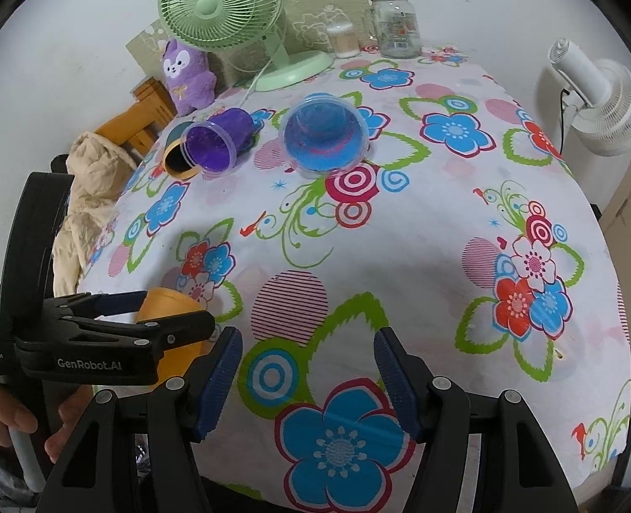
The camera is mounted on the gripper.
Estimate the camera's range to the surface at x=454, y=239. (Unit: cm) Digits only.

16.7

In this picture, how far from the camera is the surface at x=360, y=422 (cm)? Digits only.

12.8

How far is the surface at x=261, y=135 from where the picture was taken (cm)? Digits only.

32.0

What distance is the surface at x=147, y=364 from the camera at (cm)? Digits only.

9.2

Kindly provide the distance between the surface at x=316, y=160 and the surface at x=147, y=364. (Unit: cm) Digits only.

22.1

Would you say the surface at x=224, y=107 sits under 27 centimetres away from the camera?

No

